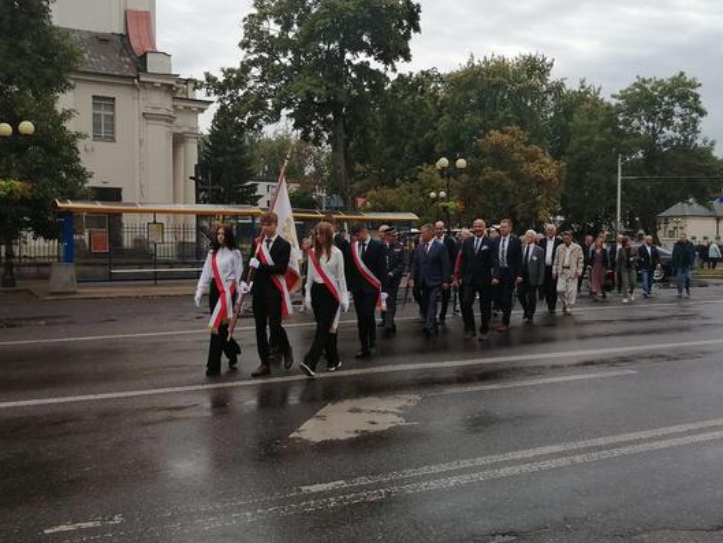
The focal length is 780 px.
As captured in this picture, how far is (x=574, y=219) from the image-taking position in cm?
7321

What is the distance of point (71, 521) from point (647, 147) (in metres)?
69.3

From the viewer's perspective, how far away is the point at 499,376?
348 inches

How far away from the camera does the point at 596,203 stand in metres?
69.0

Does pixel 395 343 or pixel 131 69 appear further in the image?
pixel 131 69

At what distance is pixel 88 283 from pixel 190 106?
89.0 ft

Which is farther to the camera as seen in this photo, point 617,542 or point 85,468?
point 85,468

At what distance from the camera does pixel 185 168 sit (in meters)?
48.6

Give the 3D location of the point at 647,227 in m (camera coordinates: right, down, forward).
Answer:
(26.73, -4.09, 71.83)

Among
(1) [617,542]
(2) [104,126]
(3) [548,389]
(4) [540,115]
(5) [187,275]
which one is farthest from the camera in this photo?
(4) [540,115]

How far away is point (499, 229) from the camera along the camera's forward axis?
544 inches

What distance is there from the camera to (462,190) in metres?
50.6

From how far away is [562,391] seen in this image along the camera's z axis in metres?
7.93

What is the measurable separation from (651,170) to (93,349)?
64924 millimetres

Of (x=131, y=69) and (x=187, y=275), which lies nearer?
(x=187, y=275)

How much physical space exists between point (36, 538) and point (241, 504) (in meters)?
1.12

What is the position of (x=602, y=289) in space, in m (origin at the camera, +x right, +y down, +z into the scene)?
(6.50, 0.48, 20.81)

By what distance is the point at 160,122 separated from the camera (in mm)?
41662

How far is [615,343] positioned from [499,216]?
4041cm

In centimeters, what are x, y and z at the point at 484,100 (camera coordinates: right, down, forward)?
(959, -1331, 6020)

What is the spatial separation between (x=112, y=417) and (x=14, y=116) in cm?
2099

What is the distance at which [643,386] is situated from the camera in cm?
820

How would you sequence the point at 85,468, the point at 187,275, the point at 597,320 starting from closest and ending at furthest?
1. the point at 85,468
2. the point at 597,320
3. the point at 187,275
